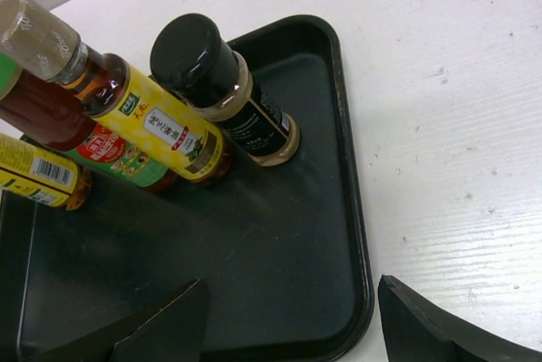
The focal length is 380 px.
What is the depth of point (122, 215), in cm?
32.3
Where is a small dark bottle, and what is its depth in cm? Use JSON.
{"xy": [194, 63], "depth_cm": 18.2}
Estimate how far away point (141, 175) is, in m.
0.283
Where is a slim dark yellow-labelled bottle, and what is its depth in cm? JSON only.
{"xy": [28, 170], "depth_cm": 29.8}
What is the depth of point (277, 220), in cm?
26.4
